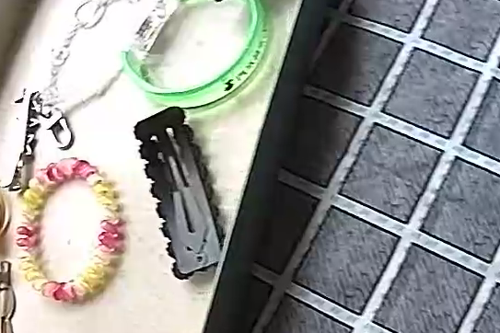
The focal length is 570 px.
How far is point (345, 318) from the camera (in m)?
0.238
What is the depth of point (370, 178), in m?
0.246
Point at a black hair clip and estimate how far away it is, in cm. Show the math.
Location: (178, 176)
Opposite edges: (154, 198), (210, 183)
Apparent span = sqrt((210 - 154)^2 + (198 - 183)^2) = 58 px
Real span: about 2.8 cm
Distance = focal length * real span / apparent span = 570 * 2.8 / 58 = 27.5 cm
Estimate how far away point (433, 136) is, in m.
0.242
